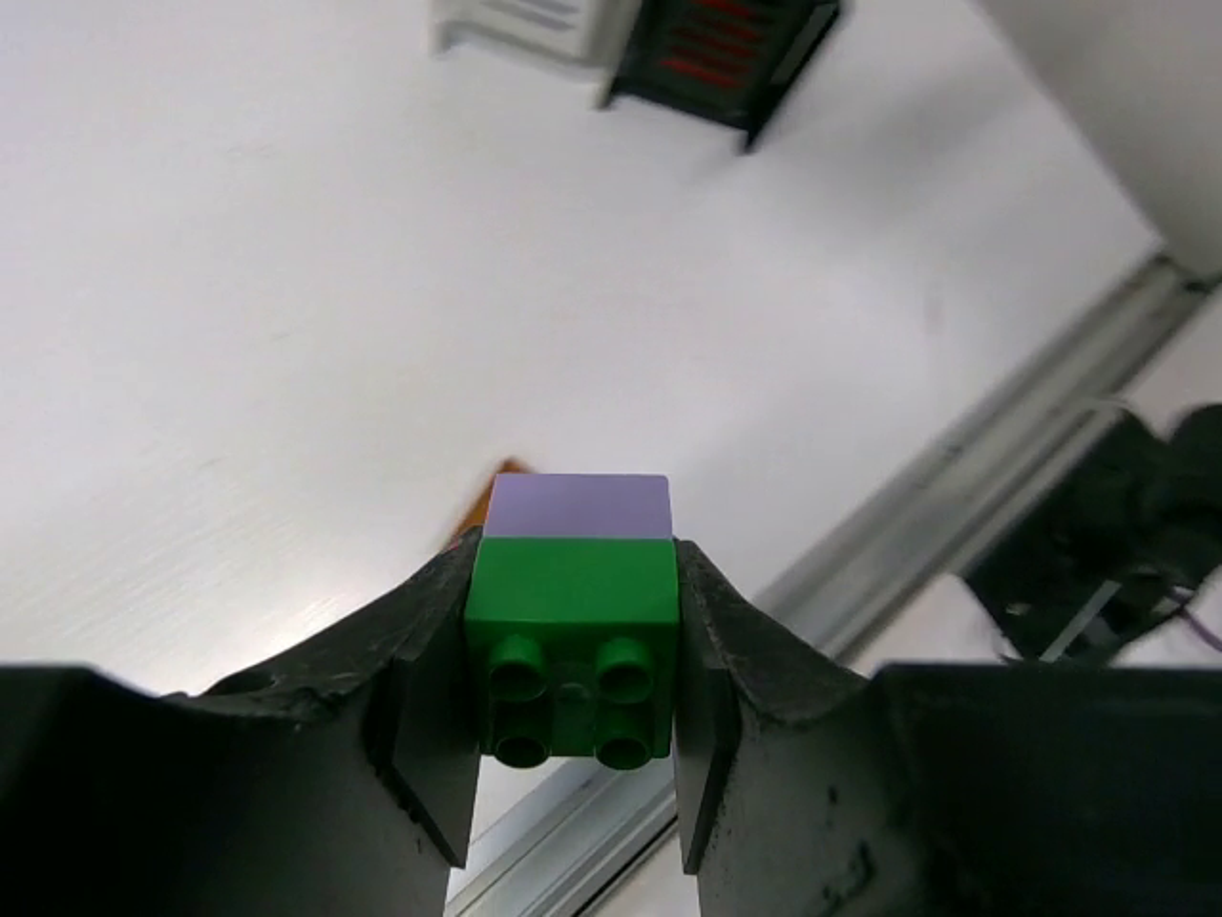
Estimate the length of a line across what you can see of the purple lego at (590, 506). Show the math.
Real size ≈ 3.1 cm
Endpoints: (489, 506), (669, 506)
Size in the image = 669 - 489 = 180 px
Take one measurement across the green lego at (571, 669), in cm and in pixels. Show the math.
Real size ≈ 3.4 cm
Endpoints: (571, 755), (573, 539)
Size in the image = √((573 - 571)² + (755 - 539)²) = 216 px
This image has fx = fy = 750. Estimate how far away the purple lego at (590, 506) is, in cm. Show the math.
Distance from the camera = focal length × real size / size in the image = 750 × 3.1 / 180 = 12.9 cm
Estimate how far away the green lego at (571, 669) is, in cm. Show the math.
Distance from the camera = focal length × real size / size in the image = 750 × 3.4 / 216 = 11.8 cm
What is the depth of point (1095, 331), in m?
0.569
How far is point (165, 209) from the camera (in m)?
0.412
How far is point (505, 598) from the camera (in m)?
0.111
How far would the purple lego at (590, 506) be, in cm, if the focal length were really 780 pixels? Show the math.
Distance from the camera = focal length × real size / size in the image = 780 × 3.1 / 180 = 13.4 cm
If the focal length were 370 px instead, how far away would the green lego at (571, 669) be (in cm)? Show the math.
Distance from the camera = focal length × real size / size in the image = 370 × 3.4 / 216 = 5.8 cm
